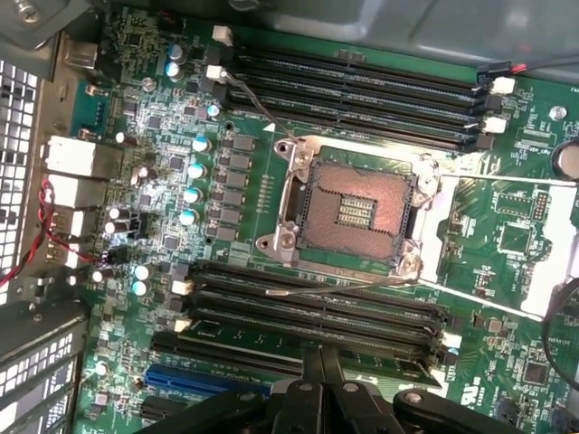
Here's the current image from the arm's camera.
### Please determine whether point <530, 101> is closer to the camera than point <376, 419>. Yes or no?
No

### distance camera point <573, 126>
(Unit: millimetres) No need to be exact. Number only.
197

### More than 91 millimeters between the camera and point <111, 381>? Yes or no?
Yes

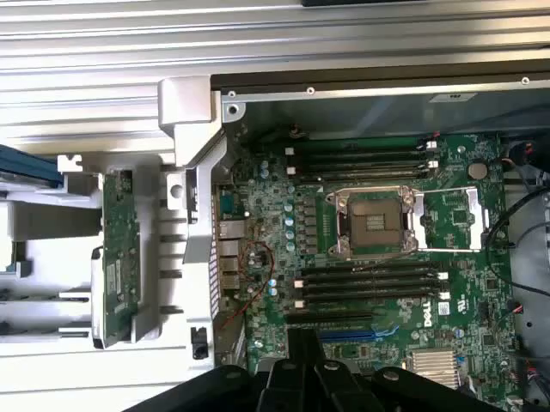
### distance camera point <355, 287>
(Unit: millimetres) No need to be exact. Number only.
357

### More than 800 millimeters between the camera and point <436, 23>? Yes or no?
No

